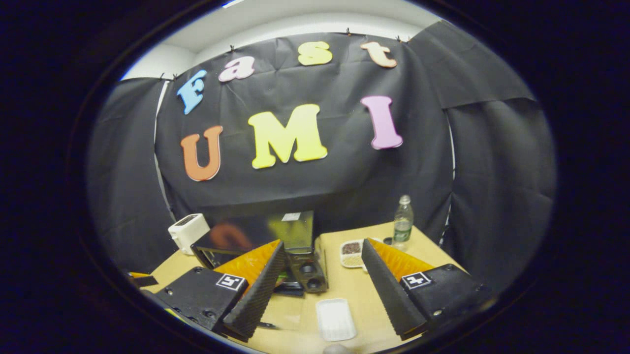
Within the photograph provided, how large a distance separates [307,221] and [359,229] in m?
0.328

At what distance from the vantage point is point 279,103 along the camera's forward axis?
26.15 inches

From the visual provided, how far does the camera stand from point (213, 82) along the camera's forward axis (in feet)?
2.039

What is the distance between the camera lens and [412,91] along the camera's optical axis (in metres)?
0.601

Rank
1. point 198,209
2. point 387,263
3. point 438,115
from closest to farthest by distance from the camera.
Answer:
1. point 387,263
2. point 438,115
3. point 198,209

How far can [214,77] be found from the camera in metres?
0.614

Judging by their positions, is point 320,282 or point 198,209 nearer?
point 320,282

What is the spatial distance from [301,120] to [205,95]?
0.656m

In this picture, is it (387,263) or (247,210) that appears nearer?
(387,263)

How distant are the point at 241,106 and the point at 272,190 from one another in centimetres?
50.9

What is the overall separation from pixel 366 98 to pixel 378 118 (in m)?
0.127

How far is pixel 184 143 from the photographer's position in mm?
673

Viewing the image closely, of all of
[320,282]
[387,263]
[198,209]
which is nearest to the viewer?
[387,263]

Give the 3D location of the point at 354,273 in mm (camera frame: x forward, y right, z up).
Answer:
(384, 110, -313)

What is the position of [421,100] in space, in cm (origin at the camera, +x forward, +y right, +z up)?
(60.4, 55.1, 48.1)

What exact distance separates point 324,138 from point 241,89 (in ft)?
1.796

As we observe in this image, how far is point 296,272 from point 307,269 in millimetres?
31

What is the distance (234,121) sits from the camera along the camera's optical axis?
2.182 feet

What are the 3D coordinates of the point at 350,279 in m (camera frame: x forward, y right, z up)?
(0.365, 0.094, -0.321)

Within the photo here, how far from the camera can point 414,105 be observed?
61.9cm

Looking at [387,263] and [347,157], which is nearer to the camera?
[387,263]

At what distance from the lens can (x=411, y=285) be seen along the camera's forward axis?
0.186ft

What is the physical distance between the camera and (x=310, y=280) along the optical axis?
0.295m
